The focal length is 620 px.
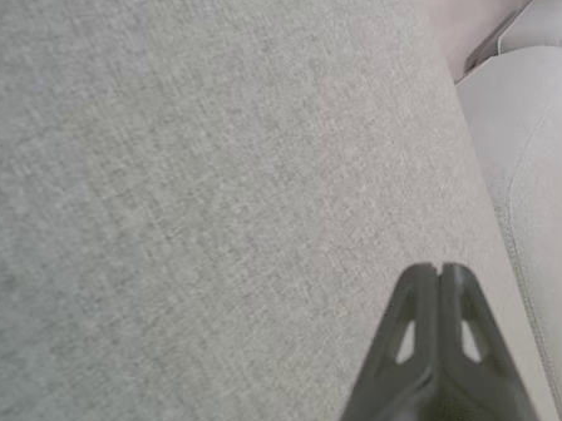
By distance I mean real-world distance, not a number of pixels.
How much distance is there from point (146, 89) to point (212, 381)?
7.2 centimetres

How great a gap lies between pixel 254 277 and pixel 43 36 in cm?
7.5

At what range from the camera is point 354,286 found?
0.21 m

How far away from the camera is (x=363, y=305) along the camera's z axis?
213 mm

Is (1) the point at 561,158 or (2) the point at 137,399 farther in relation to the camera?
(1) the point at 561,158

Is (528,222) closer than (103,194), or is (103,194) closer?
(103,194)

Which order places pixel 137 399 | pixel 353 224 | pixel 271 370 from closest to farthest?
1. pixel 137 399
2. pixel 271 370
3. pixel 353 224

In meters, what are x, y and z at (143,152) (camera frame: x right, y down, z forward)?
(-0.031, -0.013, 0.155)

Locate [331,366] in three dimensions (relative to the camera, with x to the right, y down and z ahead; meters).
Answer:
(0.016, 0.049, 0.192)

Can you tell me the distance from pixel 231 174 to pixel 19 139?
5.6 cm

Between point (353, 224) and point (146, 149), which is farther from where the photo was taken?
point (353, 224)

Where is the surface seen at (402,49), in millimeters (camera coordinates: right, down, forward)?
(58, -79, 299)

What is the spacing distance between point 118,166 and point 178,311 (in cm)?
3.6

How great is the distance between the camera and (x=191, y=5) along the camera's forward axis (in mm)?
178

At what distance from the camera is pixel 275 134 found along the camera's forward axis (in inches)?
7.65

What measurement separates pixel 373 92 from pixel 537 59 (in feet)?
3.95

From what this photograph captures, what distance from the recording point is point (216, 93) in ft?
0.58

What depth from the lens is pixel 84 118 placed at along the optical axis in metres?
0.14

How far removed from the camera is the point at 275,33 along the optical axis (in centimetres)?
20.7

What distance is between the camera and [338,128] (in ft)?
0.74

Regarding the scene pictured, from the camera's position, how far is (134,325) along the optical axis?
144 mm

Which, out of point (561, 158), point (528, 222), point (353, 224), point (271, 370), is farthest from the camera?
point (561, 158)

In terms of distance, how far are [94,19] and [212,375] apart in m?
0.09
